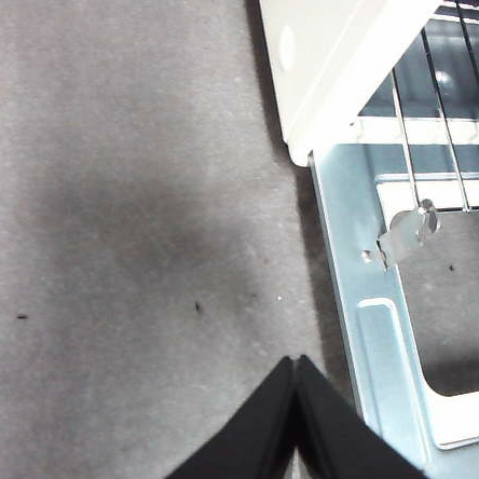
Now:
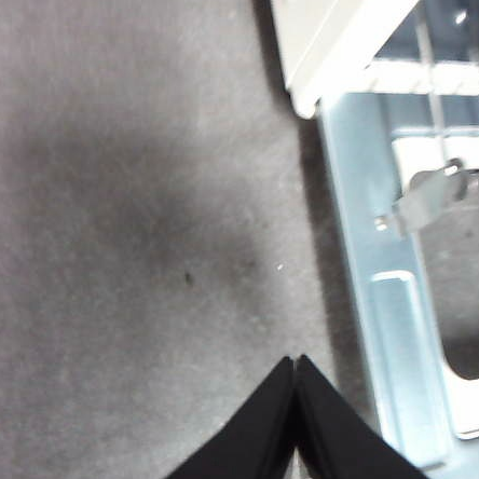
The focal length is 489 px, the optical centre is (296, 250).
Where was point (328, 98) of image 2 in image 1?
[319, 150]
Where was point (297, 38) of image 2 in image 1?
[292, 102]
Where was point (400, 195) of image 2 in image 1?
[383, 232]
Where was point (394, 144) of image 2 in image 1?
[377, 188]
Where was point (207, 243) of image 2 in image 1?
[215, 276]
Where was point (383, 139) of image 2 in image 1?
[368, 184]
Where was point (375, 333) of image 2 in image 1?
[362, 354]
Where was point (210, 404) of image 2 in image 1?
[217, 420]
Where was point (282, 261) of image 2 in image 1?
[281, 293]
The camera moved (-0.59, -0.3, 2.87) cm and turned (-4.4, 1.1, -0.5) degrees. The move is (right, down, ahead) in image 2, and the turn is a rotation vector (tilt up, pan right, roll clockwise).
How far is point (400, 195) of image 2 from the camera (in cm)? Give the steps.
Same point in image 1: (383, 232)
Lens distortion: small
Corrected for the turn = (383, 232) rotated by (4.4, -1.1, 0.5) degrees = (374, 195)
Disparity in x = 374 - 400 = -26 px
Pixels from centre = 374 - 296 = 78 px
Depth = (focal length * move right - pixels from centre * move ahead) / disparity = (489 * (-0.59) - 78 * 2.87) / (-26) = (-288.51 - 223.86) / (-26) = -512.37 / (-26) = 19.7 cm
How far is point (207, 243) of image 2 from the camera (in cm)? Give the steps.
Same point in image 1: (215, 276)
Lens distortion: small
Corrected for the turn = (215, 276) rotated by (4.4, -1.1, 0.5) degrees = (205, 238)
Disparity in y = 238 - 243 = -5 px, too small to triangulate
Depth ~ 21.6 cm
